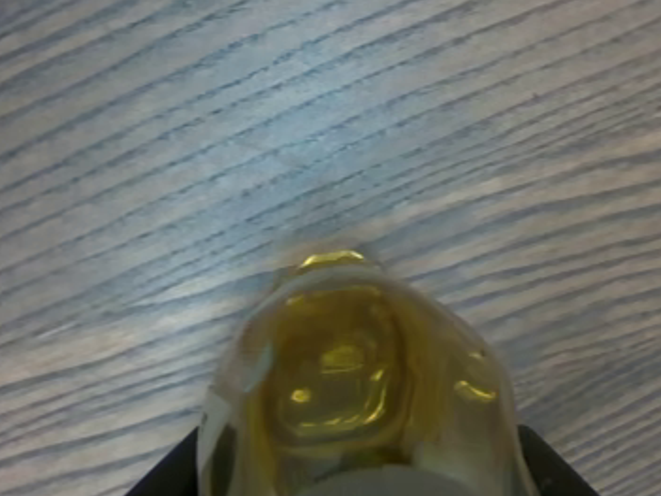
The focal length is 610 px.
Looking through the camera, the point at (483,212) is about 196 mm away.
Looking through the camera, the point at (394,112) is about 195 mm away.
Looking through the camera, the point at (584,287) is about 198 mm away.
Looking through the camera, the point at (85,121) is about 192 mm away.
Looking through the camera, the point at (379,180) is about 195 mm away.
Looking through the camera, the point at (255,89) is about 194 mm away.
